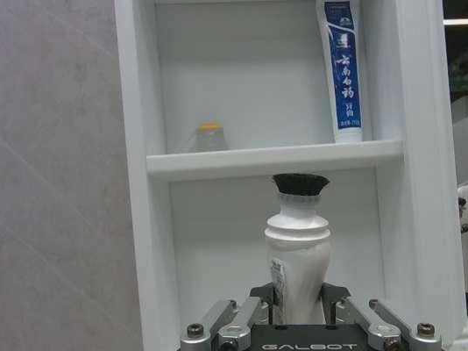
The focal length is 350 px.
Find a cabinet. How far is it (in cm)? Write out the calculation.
Location: (262, 161)
Opposite edges: (131, 208), (455, 189)
Span in the image = √((455 − 131)² + (208 − 189)²) = 325 px
Physical span ≈ 32.1 cm
Distance = focal length × physical span ÷ span in the image = 350 × 32.1 ÷ 325 = 34.6 cm
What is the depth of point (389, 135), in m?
0.388
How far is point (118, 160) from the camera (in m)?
0.437
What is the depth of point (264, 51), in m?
0.443
